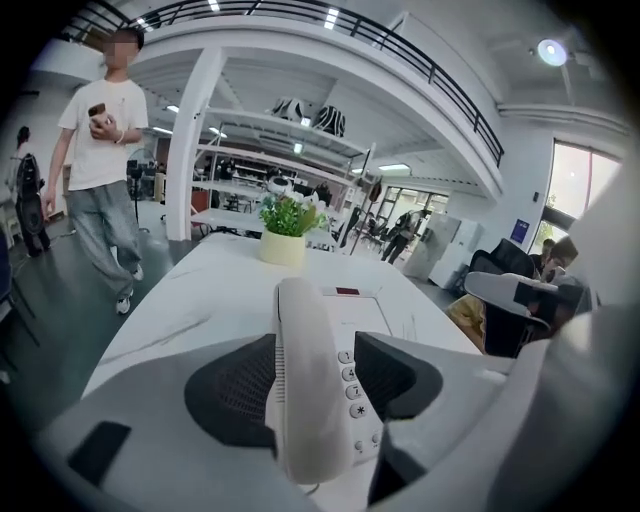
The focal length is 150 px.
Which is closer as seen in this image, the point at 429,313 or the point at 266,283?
the point at 266,283

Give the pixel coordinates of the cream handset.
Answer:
(309, 339)

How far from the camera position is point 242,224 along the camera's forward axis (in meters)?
1.691

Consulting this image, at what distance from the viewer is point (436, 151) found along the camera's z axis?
1.862 m

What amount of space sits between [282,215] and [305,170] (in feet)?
4.633

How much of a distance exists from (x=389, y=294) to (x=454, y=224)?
146.59 inches

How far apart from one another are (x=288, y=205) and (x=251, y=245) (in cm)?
18.3

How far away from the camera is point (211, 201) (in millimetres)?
1989

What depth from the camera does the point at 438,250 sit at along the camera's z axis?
295.2 centimetres

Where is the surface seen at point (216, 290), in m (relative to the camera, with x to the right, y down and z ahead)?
(-0.178, 0.059, 0.234)

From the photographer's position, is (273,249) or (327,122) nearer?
(273,249)

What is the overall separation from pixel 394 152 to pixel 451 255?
2.656m

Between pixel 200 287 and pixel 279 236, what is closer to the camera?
pixel 200 287

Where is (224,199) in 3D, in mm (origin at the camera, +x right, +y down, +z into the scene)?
(-1759, -1096, 2487)

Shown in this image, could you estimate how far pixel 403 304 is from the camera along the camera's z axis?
35.9 centimetres

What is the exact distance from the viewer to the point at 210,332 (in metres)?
0.166

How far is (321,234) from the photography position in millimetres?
2166

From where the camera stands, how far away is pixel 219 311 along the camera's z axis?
0.200 meters
